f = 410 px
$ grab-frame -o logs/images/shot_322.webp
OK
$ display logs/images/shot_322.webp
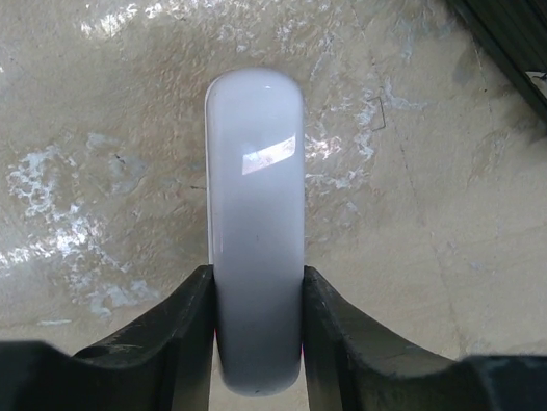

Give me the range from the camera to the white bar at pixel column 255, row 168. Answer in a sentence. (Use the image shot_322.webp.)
From where the picture was taken, the white bar at pixel column 255, row 168 is about 4.6 inches away.
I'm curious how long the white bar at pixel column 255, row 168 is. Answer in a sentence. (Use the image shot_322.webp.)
Taking its longest dimension, the white bar at pixel column 255, row 168 measures about 3.9 inches.
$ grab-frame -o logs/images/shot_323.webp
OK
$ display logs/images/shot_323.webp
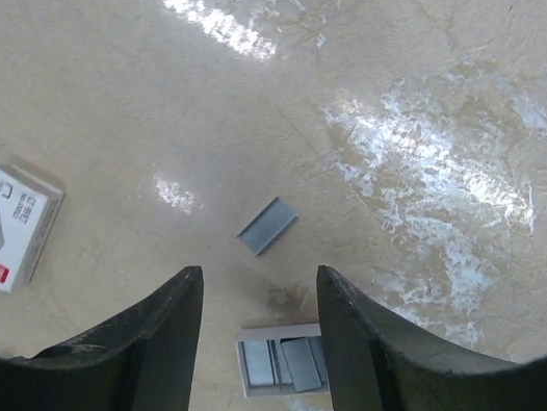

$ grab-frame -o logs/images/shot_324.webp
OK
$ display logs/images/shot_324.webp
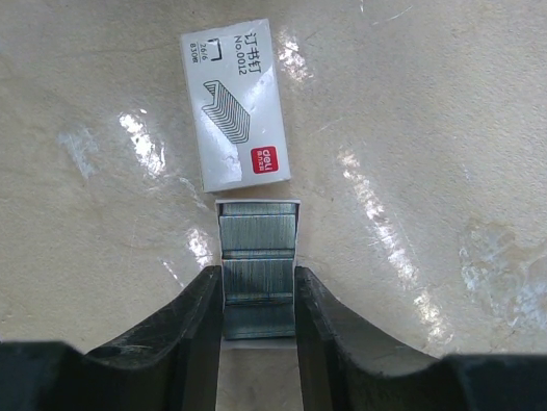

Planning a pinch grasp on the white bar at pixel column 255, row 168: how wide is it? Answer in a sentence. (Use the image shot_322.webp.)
A grasp on the white bar at pixel column 255, row 168 requires a jaw opening of about 1.1 inches.
